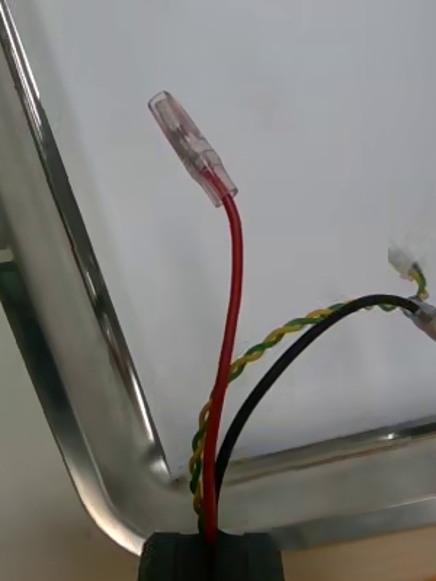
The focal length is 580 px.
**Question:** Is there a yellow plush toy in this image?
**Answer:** no

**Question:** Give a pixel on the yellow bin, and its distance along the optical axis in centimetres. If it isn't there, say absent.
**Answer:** absent

